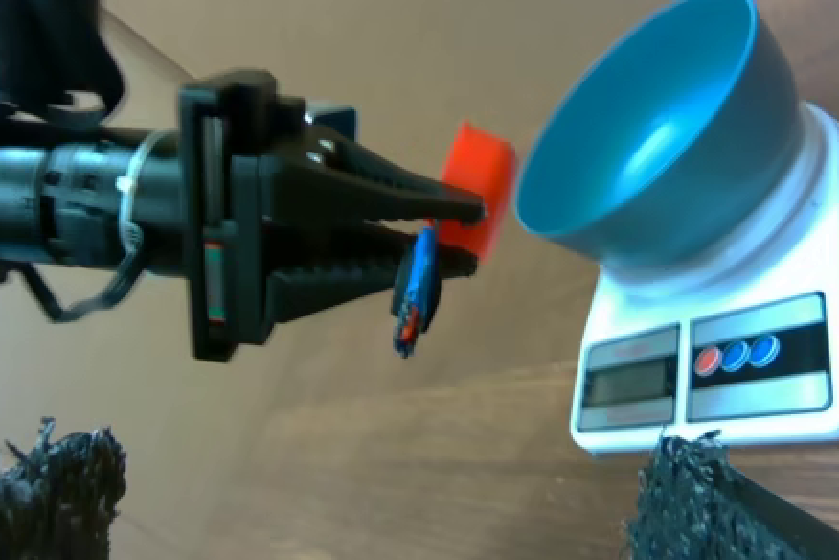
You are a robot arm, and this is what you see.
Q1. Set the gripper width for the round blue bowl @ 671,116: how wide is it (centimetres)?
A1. 13.7

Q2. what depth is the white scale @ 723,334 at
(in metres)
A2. 0.303

